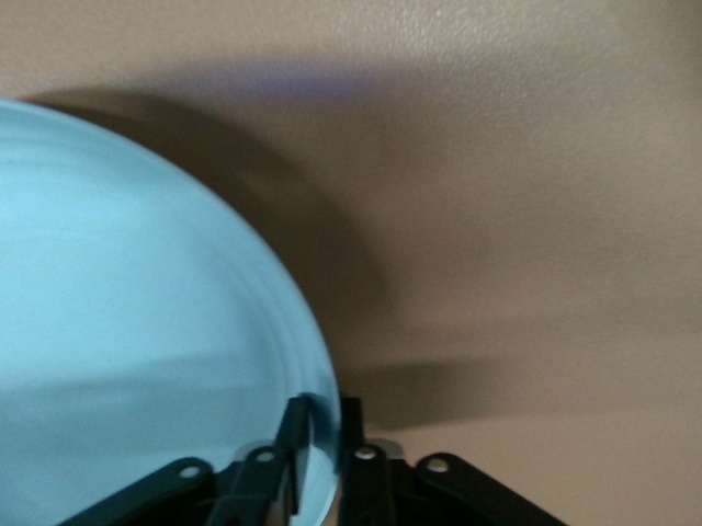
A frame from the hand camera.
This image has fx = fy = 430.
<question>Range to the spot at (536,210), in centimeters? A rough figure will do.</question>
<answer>13</answer>
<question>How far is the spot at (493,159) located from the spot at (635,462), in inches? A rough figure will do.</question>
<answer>5</answer>
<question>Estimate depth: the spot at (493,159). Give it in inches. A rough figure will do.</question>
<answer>5</answer>
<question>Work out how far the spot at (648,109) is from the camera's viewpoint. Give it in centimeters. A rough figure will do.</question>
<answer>12</answer>
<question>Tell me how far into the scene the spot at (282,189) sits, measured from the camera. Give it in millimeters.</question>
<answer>132</answer>
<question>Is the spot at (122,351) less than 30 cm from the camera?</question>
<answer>yes</answer>
